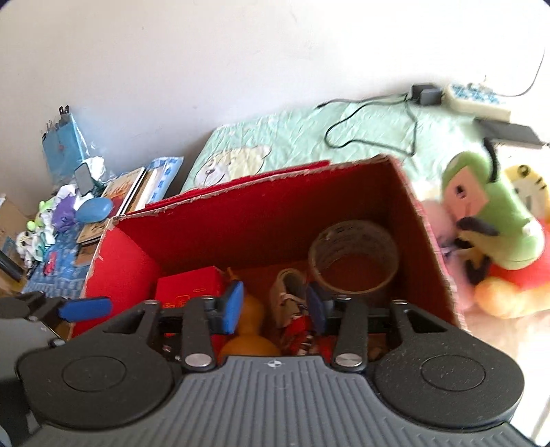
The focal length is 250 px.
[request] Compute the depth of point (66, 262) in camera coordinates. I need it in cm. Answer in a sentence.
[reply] The distance from the camera to point (66, 262) is 47.0 cm.
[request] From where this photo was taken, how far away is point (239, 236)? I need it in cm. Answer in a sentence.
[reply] Looking through the camera, point (239, 236) is about 26.9 cm away.
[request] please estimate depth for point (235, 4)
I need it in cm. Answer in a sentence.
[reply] Point (235, 4) sits 38.4 cm from the camera.
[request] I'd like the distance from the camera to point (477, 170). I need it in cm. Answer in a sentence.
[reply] The camera sees point (477, 170) at a depth of 17.5 cm.
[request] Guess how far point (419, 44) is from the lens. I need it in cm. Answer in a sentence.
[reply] In camera coordinates, point (419, 44) has a depth of 39.5 cm.
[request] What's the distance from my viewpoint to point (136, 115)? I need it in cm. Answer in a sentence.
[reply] Point (136, 115) appears at a camera distance of 60.0 cm.
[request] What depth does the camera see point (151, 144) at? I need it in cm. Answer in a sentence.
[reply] From where the picture was taken, point (151, 144) is about 67.5 cm away.
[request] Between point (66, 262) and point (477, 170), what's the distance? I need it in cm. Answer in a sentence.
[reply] distance from point (66, 262) to point (477, 170) is roughly 77.2 cm
